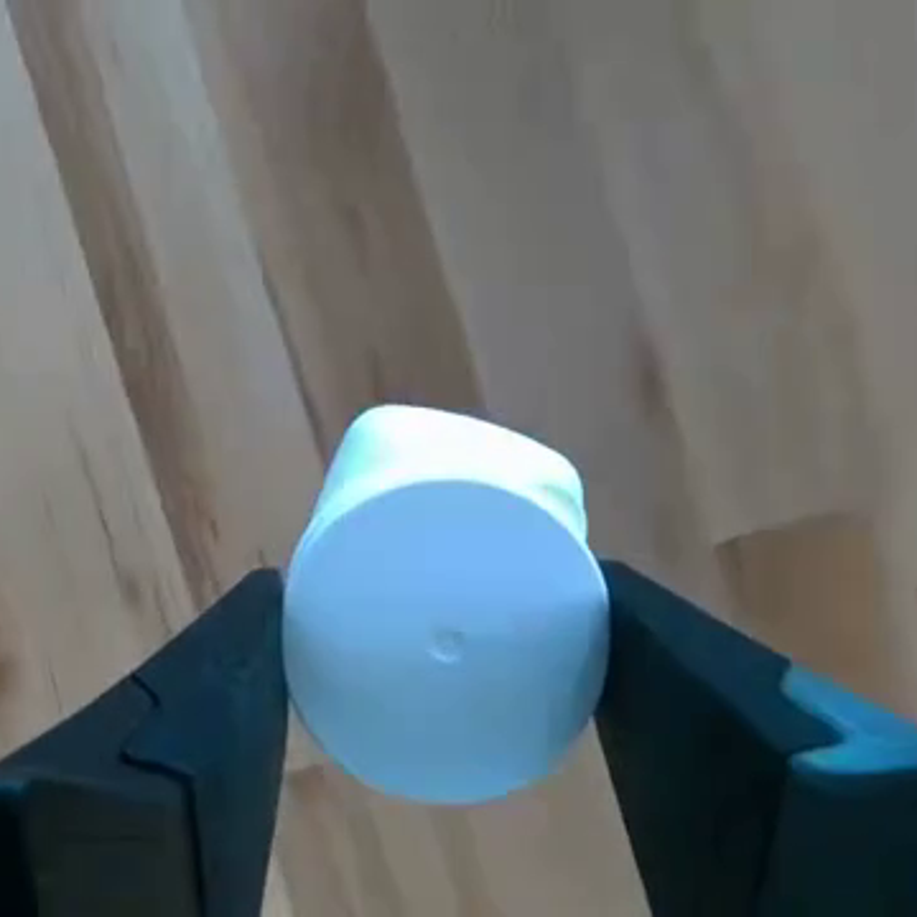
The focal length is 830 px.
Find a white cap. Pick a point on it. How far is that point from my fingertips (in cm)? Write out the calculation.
Where the fingertips would meet: at (439, 602), depth: about 10.9 cm
White cap: at (449, 599), depth: about 9.4 cm
Ahead = object depth - fingertip depth = 9.4 - 10.9 = -1.5 cm
Right of the fingertips: about 0.0 cm
Down from the fingertips: about -0.3 cm
Distance = sqrt(ahead^2 + right^2 + down^2) = sqrt((-1.5)^2 + 0.0^2 + (-0.3)^2) = 1.5 cm
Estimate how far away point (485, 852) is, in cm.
21.9
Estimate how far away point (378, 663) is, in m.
0.095
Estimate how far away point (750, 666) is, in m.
0.076
